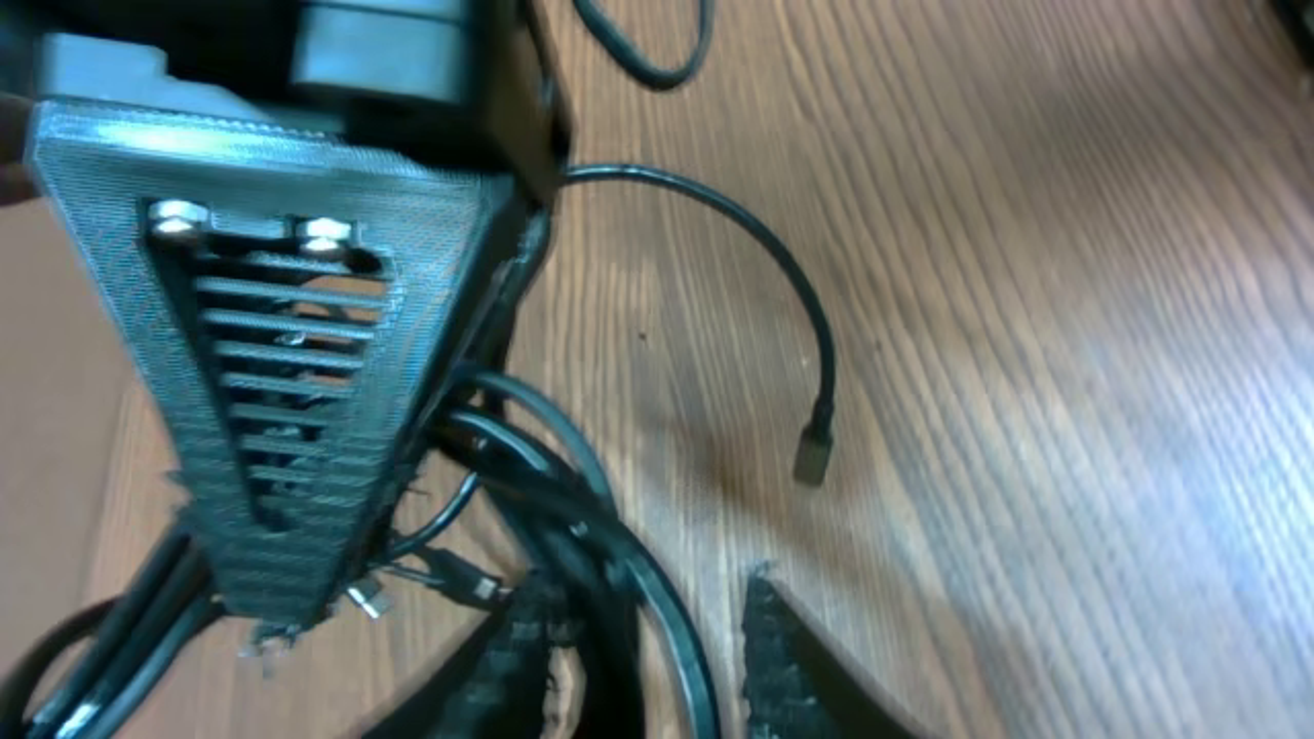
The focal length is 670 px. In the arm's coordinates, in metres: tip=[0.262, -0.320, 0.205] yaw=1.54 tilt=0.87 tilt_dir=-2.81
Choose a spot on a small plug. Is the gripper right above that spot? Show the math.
Small plug: pixel (814, 452)
Where the gripper would land: (852, 609)
Gap right in the picture: about -0.011 m
Gap up in the picture: about 0.067 m
Picture right, in the arm's axes = (cos(yaw), sin(yaw)) = (cos(1.54), sin(1.54)) = (0.031, 1.000)
Picture up, in the arm's axes = (-sin(yaw), cos(yaw)) = (-1.000, 0.031)
Move = gap right * picture right + gap up * picture up = -0.011 * (0.031, 1.000) + 0.067 * (-1.000, 0.031) = (-0.067, -0.009) m
New position = tip + move = (0.262, -0.320) + (-0.067, -0.009) = (0.195, -0.329) m
Length of the move = sqrt((-0.067)^2 + (-0.009)^2) = 0.068 m
Lined up (within 0.02 m)? 0.068 >= 0.02, so no
